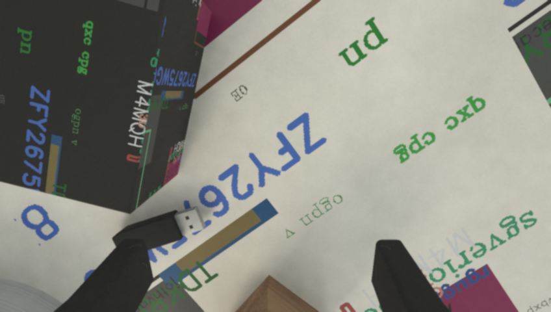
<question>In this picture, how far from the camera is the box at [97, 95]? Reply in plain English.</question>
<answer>The box at [97, 95] has a depth from the camera of 9.6cm.</answer>
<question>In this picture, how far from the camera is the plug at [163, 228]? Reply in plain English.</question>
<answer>The plug at [163, 228] has a depth from the camera of 15.4cm.</answer>
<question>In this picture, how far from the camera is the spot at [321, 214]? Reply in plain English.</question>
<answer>The spot at [321, 214] has a depth from the camera of 16.1cm.</answer>
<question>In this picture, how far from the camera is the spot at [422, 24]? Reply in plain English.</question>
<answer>The spot at [422, 24] has a depth from the camera of 14.1cm.</answer>
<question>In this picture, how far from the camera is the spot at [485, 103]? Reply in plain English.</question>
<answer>The spot at [485, 103] has a depth from the camera of 14.8cm.</answer>
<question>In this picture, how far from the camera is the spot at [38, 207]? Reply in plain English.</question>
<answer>The spot at [38, 207] has a depth from the camera of 16.2cm.</answer>
